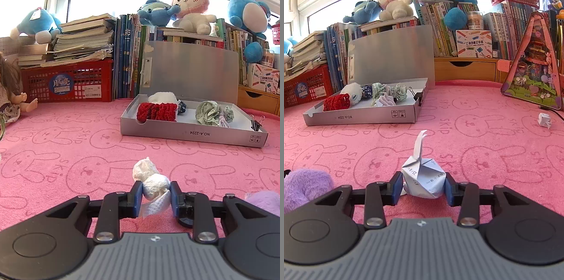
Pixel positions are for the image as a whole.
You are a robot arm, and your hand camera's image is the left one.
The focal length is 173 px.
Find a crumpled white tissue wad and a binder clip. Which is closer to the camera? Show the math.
Crumpled white tissue wad: pixel (148, 170), depth ≈ 15.9 cm
Binder clip: pixel (257, 124), depth ≈ 34.0 cm
Compare the depths: 15.9 < 34.0
Closer: crumpled white tissue wad
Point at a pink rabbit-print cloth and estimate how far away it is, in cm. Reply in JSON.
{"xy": [64, 150], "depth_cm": 26.0}
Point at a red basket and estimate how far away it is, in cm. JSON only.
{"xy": [68, 83], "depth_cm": 50.5}
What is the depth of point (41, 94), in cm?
51.7
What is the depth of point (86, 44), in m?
0.437
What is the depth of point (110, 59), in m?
0.472
